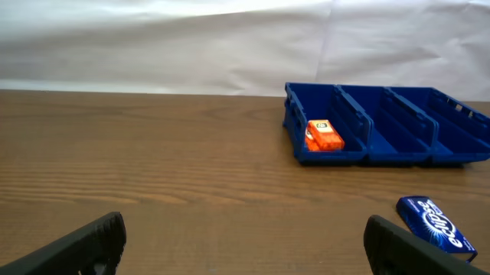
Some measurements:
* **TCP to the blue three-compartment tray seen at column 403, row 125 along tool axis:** 333mm
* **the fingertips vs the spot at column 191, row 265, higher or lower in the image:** higher
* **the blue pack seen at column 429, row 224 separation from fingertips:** 280mm
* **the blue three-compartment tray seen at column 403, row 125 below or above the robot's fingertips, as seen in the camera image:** above
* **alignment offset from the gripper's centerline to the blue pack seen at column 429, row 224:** right: 201mm, down: 133mm
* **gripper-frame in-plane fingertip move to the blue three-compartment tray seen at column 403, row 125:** right: 259mm, down: 95mm
